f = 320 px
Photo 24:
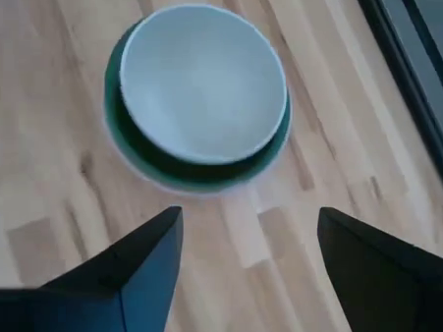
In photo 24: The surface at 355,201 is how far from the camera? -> around 41.8 cm
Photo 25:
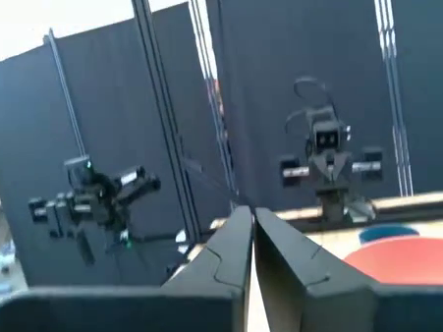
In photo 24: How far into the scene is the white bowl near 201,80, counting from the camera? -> around 30.5 cm
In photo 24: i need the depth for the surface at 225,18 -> around 29.8 cm
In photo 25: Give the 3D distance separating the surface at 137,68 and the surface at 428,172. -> around 156.2 cm
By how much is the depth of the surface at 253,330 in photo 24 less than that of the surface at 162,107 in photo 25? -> 43.9 cm
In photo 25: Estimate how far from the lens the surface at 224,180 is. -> around 184.5 cm
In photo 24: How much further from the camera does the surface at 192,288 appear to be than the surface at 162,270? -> around 27.8 cm
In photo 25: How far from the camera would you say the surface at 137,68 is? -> around 174.2 cm
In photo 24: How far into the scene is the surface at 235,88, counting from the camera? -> around 30.5 cm
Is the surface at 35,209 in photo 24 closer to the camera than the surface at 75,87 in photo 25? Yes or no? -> yes
